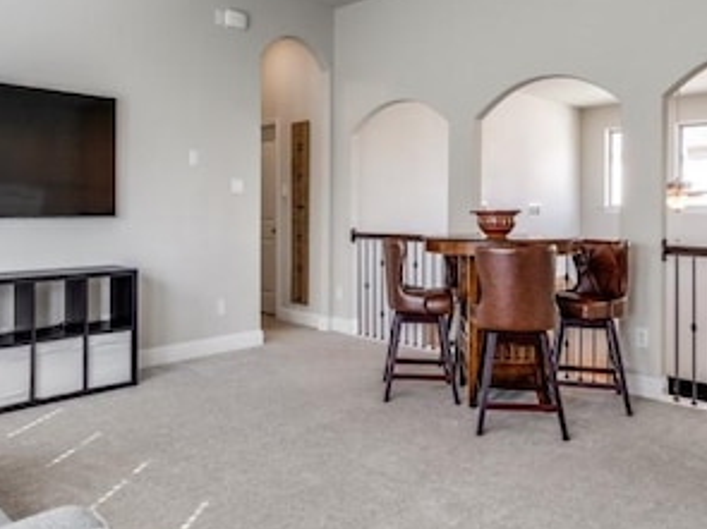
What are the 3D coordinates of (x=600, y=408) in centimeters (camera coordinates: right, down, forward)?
(142, 82, 407)

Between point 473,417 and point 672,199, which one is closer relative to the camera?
point 473,417

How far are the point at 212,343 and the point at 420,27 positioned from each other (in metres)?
3.16

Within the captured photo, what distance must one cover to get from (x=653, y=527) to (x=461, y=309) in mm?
1965

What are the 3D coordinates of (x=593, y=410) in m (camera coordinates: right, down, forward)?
(1.36, 0.83, 4.02)

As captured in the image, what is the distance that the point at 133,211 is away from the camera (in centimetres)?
471

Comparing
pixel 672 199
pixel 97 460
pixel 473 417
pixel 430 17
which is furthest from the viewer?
pixel 672 199

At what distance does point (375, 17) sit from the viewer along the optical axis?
5.84m

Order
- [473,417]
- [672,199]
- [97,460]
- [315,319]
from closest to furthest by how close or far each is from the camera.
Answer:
1. [97,460]
2. [473,417]
3. [315,319]
4. [672,199]

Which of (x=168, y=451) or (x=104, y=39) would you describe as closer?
(x=168, y=451)

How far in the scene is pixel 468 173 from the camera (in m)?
5.33

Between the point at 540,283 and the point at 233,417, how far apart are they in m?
1.81

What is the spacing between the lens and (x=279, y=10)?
18.4 feet

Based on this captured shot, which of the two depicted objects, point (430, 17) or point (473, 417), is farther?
point (430, 17)

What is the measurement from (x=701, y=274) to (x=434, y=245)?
18.6 feet

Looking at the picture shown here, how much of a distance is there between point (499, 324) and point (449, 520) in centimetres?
122

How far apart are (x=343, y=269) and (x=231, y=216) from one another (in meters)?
1.41

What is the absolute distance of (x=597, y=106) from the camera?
971 cm

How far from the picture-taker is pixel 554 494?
2.85 meters

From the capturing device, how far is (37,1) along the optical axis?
4.07m

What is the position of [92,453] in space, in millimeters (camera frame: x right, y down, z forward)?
(-1267, 899, 3151)

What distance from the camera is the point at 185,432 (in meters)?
3.47

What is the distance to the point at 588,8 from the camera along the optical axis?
14.8 ft
